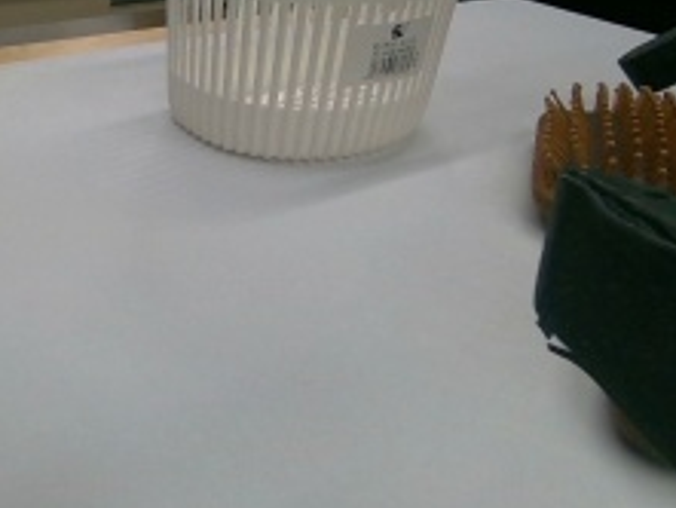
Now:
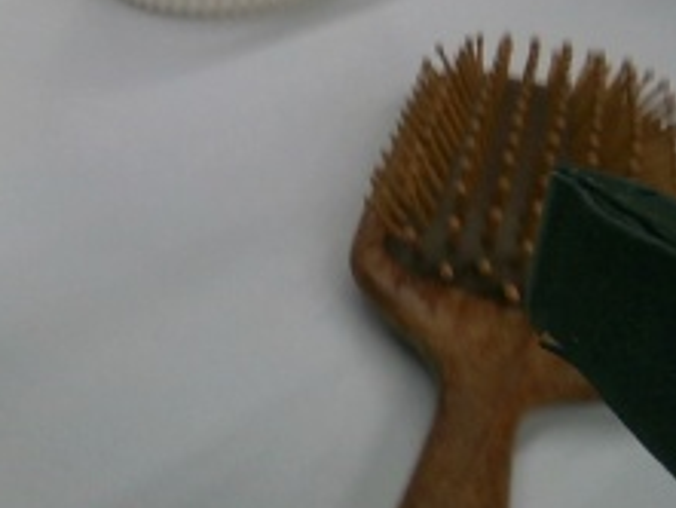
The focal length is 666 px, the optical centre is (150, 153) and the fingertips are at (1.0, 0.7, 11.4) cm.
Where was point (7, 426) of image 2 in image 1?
out of view
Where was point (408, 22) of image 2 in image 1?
[480, 180]
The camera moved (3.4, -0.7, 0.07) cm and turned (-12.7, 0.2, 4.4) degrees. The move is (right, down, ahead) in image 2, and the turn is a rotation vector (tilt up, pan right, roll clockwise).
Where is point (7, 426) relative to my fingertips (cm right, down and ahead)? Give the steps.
In image 1: out of view, so can't triangulate
Depth by eye: about 16.6 cm
Right of the camera = (x - centre x) * depth / focal length = (7 - 150) * 16.6 / 666 = -3.6 cm
Down from the camera = (y - centre y) * depth / focal length = (426 - 153) * 16.6 / 666 = 6.8 cm
Offset = (right, down, depth) - fingertips = (-3.6, 6.8, 16.6) - (1.0, 0.7, 11.4) = (-4.6, 6.1, 5.2) cm
Would closing now pinch that exact spot? no
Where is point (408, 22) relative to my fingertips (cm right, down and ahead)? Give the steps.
In image 1: (480, 180)
Lens distortion: small
Corrected for the turn = (480, 180) rotated by (12.7, -0.2, -4.4) degrees = (479, 5)
Shift in x = 479 - 408 = 71 px
Pixels from centre = 479 - 150 = 329 px
Depth = (focal length * move right - pixels from centre * move ahead) / shift = (666 * 3.4 - 329 * 0.07) / 71 = (2264.4 - 23.03) / 71 = 2241.37 / 71 = 31.6 cm
Right of the camera = (x - centre x) * depth / focal length = (408 - 150) * 31.6 / 666 = 12.2 cm
Down from the camera = (y - centre y) * depth / focal length = (22 - 153) * 31.6 / 666 = -6.2 cm
Offset = (right, down, depth) - fingertips = (12.2, -6.2, 31.6) - (1.0, 0.7, 11.4) = (11.2, -6.9, 20.2) cm
Would closing now pinch that exact spot? no
